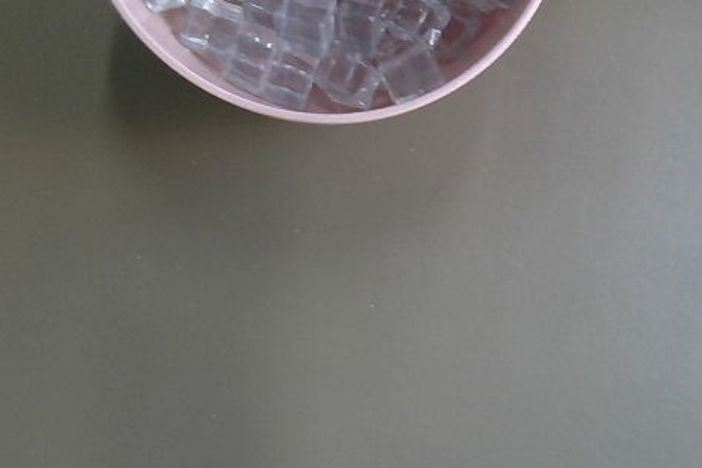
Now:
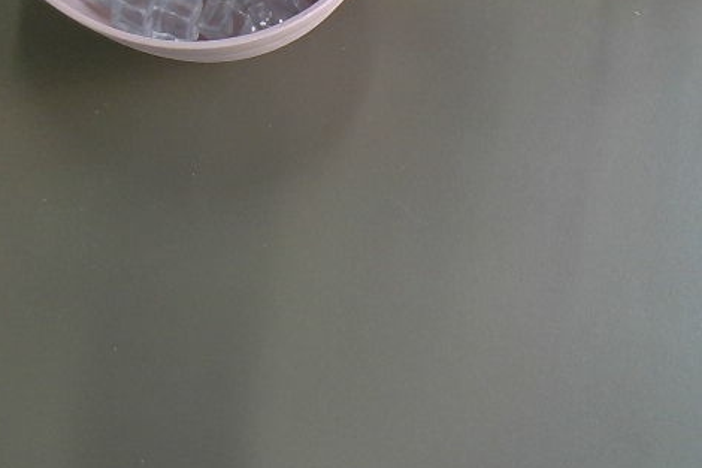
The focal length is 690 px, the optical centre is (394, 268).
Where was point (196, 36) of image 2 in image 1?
[312, 89]
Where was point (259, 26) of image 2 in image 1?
[381, 81]
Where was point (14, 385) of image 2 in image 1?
[112, 455]
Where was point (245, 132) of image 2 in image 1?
[354, 185]
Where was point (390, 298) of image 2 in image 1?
[505, 363]
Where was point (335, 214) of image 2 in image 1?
[448, 274]
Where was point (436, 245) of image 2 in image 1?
[554, 307]
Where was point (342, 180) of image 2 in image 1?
[456, 237]
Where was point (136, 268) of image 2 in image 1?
[239, 332]
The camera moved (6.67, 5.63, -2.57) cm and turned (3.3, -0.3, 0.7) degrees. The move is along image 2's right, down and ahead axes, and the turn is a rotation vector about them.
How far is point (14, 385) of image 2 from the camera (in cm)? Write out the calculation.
In image 1: (112, 455)
Lens distortion: small
With the camera's turn undone = (112, 455) rotated by (-3.3, 0.3, -0.7) degrees = (114, 501)
Parallax in y = 501 − 385 = 116 px
Pixels from centre = 501 − 268 = 233 px
Depth = (focal length × move down − pixels from centre × move ahead) ÷ parallax = (690 × 5.63 − 233 × (-2.57)) ÷ 116 = (3884.7 − (-598.81)) ÷ 116 = 4483.51 ÷ 116 = 38.7 cm
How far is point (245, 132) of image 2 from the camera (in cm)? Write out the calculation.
In image 1: (354, 185)
Lens distortion: small
With the camera's turn undone = (354, 185) rotated by (-3.3, 0.3, -0.7) degrees = (357, 226)
Parallax in x = 357 − 245 = 112 px
Pixels from centre = 357 − 394 = -37 px
Depth = (focal length × move right − pixels from centre × move ahead) ÷ parallax = (690 × 6.67 − (-37) × (-2.57)) ÷ 112 = (4602.3 − 95.09) ÷ 112 = 4507.21 ÷ 112 = 40.2 cm
